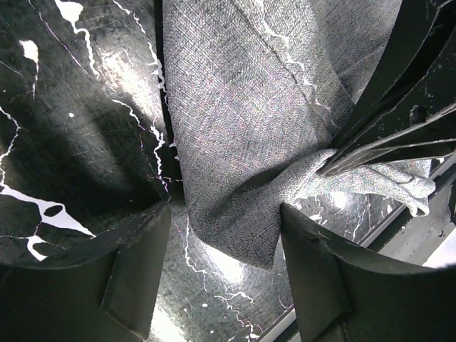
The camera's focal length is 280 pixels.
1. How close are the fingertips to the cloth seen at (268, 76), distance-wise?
7.6 cm.
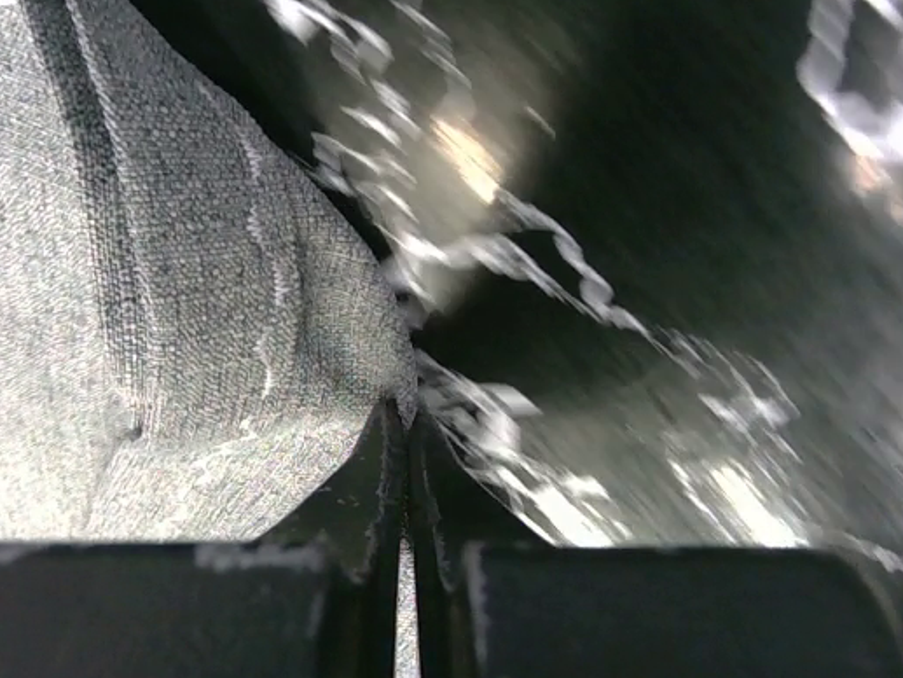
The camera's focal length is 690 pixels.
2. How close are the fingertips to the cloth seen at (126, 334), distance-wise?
6.0 cm.
